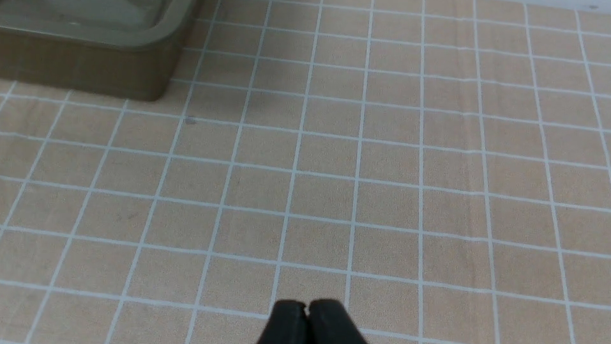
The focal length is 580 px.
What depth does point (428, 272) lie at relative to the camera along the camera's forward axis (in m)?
0.39

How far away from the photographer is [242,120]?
0.47 metres

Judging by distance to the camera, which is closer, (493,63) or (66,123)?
(66,123)

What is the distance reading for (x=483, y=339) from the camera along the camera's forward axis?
1.206 ft

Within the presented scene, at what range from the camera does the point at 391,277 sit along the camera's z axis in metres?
0.39

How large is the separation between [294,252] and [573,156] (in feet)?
0.78

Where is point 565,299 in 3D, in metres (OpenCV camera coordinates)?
(0.172, 0.085, 0.388)

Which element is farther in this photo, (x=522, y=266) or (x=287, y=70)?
(x=287, y=70)

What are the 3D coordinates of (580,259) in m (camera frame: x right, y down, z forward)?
(0.190, 0.061, 0.407)

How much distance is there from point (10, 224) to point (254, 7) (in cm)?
29.2

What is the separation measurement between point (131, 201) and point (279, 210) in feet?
0.35

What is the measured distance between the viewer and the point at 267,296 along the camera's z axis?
1.235 ft

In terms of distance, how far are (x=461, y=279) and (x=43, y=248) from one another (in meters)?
0.28

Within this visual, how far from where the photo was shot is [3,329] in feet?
1.16

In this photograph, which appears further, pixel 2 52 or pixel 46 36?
pixel 2 52

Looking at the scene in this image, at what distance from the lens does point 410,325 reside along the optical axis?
1.215ft

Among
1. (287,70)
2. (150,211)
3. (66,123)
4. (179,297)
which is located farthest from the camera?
(287,70)

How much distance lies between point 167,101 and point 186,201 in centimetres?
10.0

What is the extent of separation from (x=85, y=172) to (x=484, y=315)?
0.982 ft

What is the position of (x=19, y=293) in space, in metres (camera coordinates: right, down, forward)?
(-0.184, 0.078, 0.367)

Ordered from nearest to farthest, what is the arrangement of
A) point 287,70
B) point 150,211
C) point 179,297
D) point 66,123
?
point 179,297, point 150,211, point 66,123, point 287,70

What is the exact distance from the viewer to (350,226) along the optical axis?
41.3 cm

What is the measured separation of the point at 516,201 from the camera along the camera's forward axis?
433 millimetres
